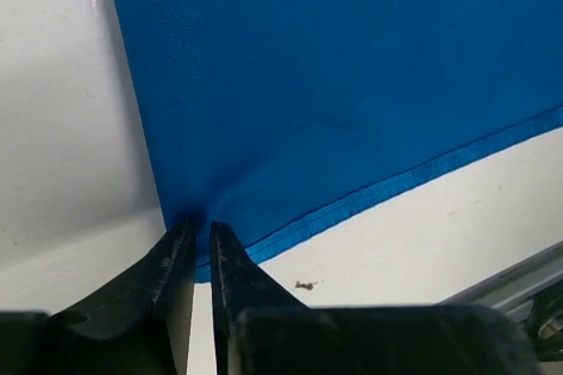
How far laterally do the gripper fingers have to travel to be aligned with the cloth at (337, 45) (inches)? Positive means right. 1.8
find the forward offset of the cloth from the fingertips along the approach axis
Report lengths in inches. 1.9
